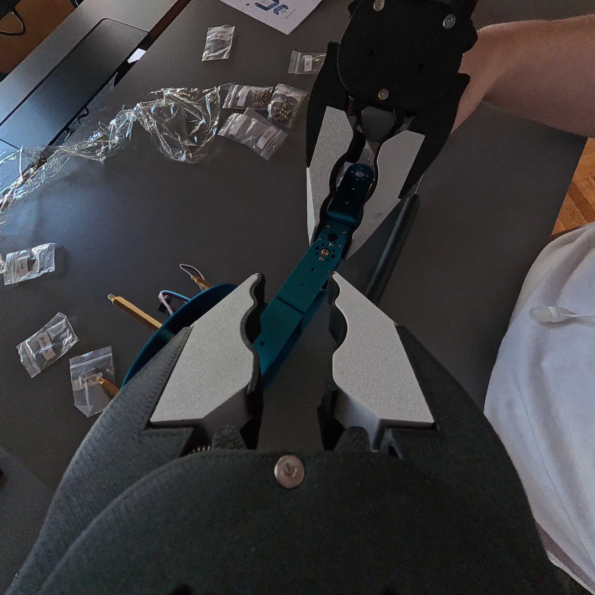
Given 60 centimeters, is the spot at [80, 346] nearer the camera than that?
Yes.

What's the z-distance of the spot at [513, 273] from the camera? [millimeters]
247

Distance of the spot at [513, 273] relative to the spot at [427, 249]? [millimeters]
83

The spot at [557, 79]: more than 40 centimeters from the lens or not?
No.

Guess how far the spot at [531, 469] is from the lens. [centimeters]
18.3

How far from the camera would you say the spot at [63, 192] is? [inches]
12.4

